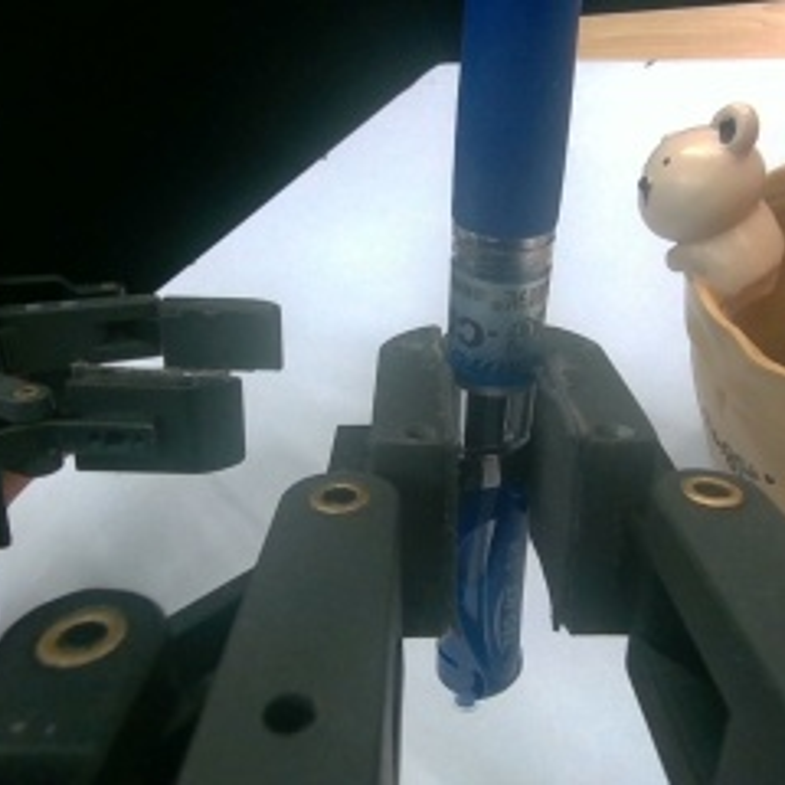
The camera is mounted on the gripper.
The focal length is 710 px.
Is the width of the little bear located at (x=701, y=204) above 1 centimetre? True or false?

true

